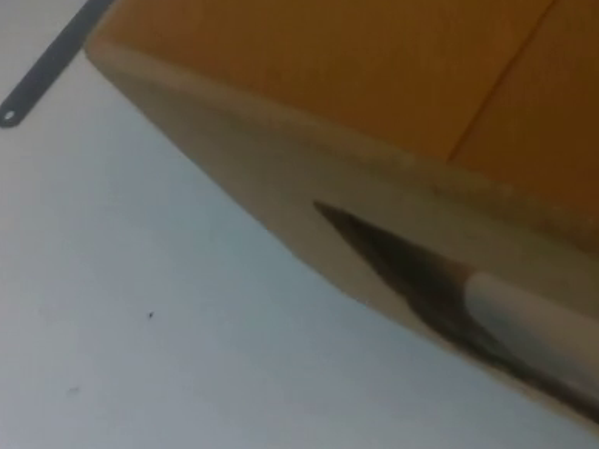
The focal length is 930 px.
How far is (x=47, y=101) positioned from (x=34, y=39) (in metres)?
0.066

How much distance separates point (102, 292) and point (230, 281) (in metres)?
0.075

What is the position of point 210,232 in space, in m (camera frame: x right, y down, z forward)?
(-0.048, 0.004, 0.511)

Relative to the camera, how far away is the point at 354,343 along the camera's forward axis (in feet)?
1.431

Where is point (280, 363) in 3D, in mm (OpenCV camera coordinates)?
(-9, 66, 445)

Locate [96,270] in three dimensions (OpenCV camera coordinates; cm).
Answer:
(-11.1, 2.6, 52.2)

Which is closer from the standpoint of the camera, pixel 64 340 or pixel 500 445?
pixel 500 445

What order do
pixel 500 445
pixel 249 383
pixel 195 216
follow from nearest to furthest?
1. pixel 500 445
2. pixel 249 383
3. pixel 195 216

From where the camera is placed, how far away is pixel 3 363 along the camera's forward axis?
0.503m

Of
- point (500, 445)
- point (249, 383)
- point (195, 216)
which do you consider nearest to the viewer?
point (500, 445)

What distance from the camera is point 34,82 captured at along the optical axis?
623 millimetres

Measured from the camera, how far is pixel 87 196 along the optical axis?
1.842 feet

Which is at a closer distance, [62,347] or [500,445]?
[500,445]

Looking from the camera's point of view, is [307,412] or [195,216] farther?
[195,216]

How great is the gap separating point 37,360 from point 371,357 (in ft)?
0.600

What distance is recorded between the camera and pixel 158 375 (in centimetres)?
46.6

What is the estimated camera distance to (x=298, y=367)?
43.9cm

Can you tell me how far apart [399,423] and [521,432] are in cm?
5.3

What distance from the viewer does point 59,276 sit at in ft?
1.733

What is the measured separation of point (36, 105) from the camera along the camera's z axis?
0.614 metres

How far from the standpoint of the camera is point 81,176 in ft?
1.881

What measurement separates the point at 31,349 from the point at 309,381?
0.162 metres

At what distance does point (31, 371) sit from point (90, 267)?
2.56 inches
